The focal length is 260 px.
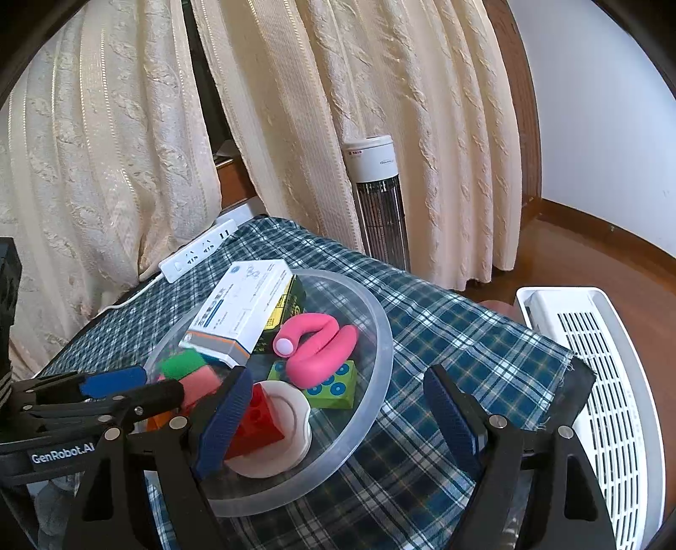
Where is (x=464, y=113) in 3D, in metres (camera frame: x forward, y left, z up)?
(0.719, -0.475, 0.695)

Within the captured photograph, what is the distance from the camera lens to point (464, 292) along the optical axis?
3.989 ft

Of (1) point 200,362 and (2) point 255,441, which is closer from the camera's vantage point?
(2) point 255,441

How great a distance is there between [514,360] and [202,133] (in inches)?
22.28

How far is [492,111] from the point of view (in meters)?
0.75

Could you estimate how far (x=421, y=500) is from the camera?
97 millimetres

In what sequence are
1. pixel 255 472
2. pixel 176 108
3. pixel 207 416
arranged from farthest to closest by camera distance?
pixel 176 108 → pixel 255 472 → pixel 207 416

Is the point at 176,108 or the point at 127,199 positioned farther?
the point at 127,199

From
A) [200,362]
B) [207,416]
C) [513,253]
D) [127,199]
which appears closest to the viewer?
[207,416]

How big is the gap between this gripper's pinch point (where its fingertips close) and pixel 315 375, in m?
0.02

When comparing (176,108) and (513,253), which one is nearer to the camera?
(176,108)

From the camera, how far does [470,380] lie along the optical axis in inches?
5.67

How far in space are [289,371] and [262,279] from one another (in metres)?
0.09

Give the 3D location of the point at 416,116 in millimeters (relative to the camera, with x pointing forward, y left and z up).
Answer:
(586, -219, 511)

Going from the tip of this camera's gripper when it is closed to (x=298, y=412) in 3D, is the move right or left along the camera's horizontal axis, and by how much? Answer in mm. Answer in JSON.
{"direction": "left", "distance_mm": 24}

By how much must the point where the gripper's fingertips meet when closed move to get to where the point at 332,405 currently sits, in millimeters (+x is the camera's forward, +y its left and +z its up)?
(24, 5, -31)

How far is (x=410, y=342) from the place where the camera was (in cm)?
18.6

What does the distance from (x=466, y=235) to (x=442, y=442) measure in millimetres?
1072

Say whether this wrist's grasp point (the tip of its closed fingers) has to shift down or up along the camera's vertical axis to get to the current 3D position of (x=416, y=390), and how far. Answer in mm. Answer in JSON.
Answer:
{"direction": "down", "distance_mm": 23}

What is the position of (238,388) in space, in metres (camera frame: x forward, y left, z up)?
(0.097, 0.042, -0.037)

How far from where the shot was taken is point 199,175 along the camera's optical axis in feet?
1.29

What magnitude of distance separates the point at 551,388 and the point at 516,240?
1315mm

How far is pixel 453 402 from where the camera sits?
0.267ft

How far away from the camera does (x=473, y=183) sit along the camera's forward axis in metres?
0.90

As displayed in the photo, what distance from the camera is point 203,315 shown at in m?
0.20

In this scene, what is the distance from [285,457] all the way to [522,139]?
83.89 inches

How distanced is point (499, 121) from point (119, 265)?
1388mm
